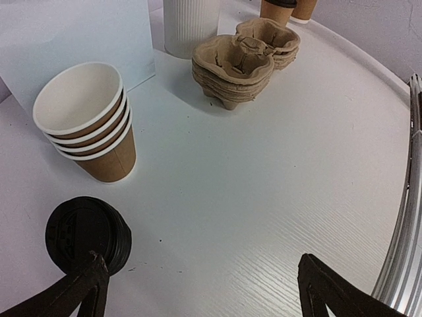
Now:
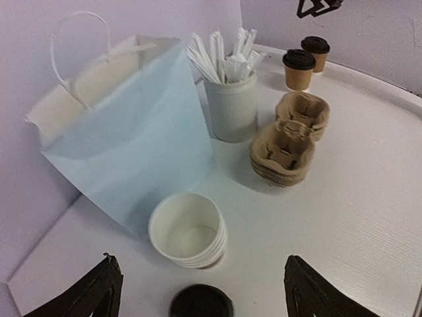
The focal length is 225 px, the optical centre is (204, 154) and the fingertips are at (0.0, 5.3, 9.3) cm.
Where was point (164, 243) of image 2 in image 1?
[53, 124]
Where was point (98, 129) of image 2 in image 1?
out of view
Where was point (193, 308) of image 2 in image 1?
[74, 225]
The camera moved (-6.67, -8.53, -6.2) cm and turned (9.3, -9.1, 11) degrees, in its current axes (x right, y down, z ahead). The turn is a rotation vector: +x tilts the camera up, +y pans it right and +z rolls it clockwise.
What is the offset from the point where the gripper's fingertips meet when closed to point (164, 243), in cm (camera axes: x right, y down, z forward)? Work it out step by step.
Same point in image 1: (53, 124)
Lens distortion: too large to triangulate
Depth by eye: about 27.2 cm
Right of the camera: about -5.2 cm
Down from the camera: about 11.5 cm
From the fingertips = (right, down, depth) - fingertips = (-5.2, 11.5, 27.2) - (0.0, 5.3, 9.3) = (-5.2, 6.2, 17.9) cm
Between the fingers? no
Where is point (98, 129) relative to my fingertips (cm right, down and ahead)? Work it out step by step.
Same point in image 1: out of view, so can't triangulate
Depth by eye: about 21.7 cm
Right of the camera: about -11.2 cm
Down from the camera: about -2.6 cm
From the fingertips = (right, down, depth) - fingertips = (-11.2, -2.6, 21.7) - (0.0, 5.3, 9.3) = (-11.2, -7.9, 12.4) cm
Between the fingers? no
